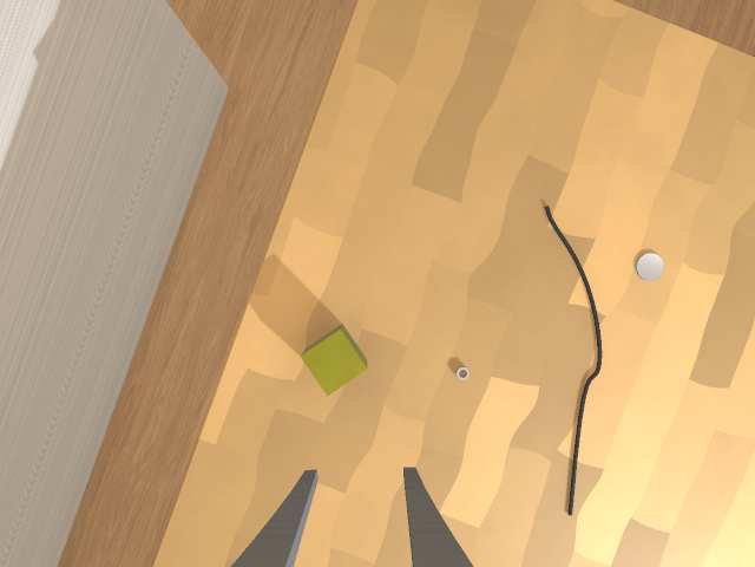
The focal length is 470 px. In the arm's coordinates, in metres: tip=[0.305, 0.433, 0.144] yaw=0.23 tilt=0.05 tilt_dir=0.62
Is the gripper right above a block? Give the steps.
Block: pixel (334, 359)
Where the gripper would land: (361, 350)
Offset right in the image ≈ -0.020 m
Offset up in the image ≈ -0.001 m
Image right, in the arm's axes = (cos(yaw), sin(yaw)) = (cos(0.23), sin(0.23)) = (0.974, 0.228)
Image up, in the arm's axes = (-sin(yaw), cos(yaw)) = (-0.228, 0.974)
Move = offset right · image right + offset up · image up = -0.020 · (0.974, 0.228) + (-0.001) · (-0.228, 0.974) = (-0.019, -0.006) m
New position = tip + move = (0.305, 0.433) + (-0.019, -0.006) = (0.286, 0.427) m
Length of the move = √((-0.019)² + (-0.006)²) = 0.01992 m
Lined up (within 0.02 m)? 0.01992 < 0.02, so yes
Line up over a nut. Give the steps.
Nut: pixel (466, 375)
Where the gripper would land: (361, 350)
Offset right in the image ≈ 0.080 m
Offset up in the image ≈ -0.022 m
Image right, in the arm's axes = (cos(yaw), sin(yaw)) = (cos(0.23), sin(0.23)) = (0.974, 0.228)
Image up, in the arm's axes = (-sin(yaw), cos(yaw)) = (-0.228, 0.974)
Move = offset right · image right + offset up · image up = 0.080 · (0.974, 0.228) + (-0.022) · (-0.228, 0.974) = (0.083, -0.003) m
New position = tip + move = (0.305, 0.433) + (0.083, -0.003) = (0.388, 0.430) m
Length of the move = √(0.083² + (-0.003)²) = 0.083 m
Already lined up (within 0.02 m)? 0.083 ≥ 0.02, so no
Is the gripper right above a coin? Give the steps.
Coin: pixel (649, 266)
Where the gripper would land: (361, 350)
Offset right in the image ≈ 0.227 m
Offset up in the image ≈ 0.058 m
Image right, in the arm's axes = (cos(yaw), sin(yaw)) = (cos(0.23), sin(0.23)) = (0.974, 0.228)
Image up, in the arm's axes = (-sin(yaw), cos(yaw)) = (-0.228, 0.974)
Move = offset right · image right + offset up · image up = 0.227 · (0.974, 0.228) + 0.058 · (-0.228, 0.974) = (0.208, 0.108) m
New position = tip + move = (0.305, 0.433) + (0.208, 0.108) = (0.513, 0.541) m
Length of the move = √(0.208² + 0.108²) = 0.234 m
Lined up (within 0.02 m)? 0.234 ≥ 0.02, so no
